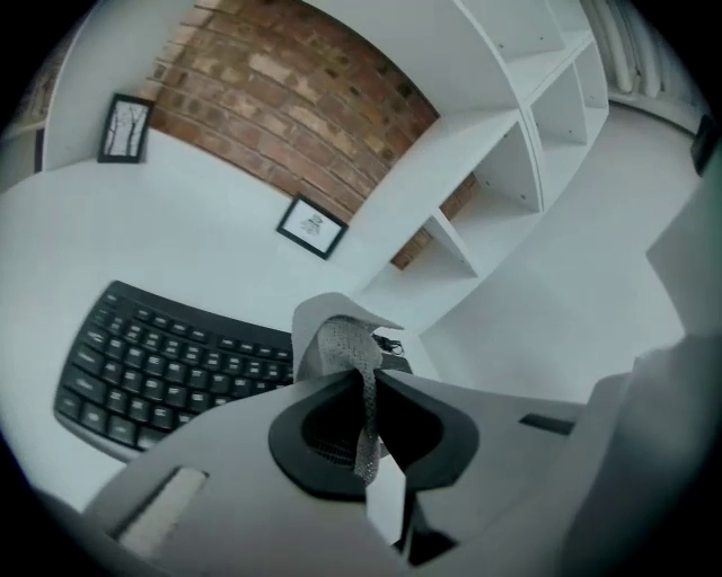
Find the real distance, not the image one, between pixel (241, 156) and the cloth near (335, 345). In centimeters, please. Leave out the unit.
53.3
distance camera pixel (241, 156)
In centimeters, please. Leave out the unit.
32.3
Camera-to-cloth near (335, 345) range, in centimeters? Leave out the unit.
9.7
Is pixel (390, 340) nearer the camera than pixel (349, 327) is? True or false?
False.
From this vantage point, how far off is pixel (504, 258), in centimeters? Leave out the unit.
36.9
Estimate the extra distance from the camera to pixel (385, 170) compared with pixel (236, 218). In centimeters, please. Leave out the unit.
13.7
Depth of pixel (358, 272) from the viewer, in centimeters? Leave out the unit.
33.4
